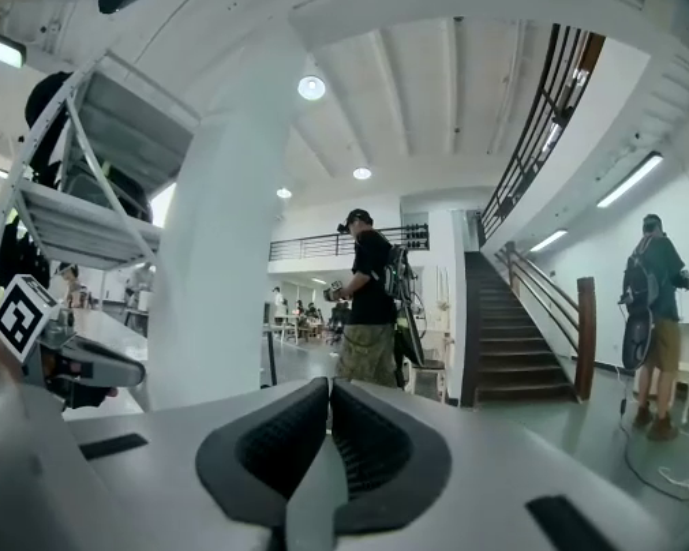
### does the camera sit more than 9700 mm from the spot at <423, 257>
No.

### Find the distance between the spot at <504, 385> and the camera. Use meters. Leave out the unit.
1.822

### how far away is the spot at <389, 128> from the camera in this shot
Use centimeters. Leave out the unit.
518.6

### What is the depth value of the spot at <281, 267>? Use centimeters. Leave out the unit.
720.8

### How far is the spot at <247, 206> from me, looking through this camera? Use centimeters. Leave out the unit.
51.5

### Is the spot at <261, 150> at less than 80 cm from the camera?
Yes.

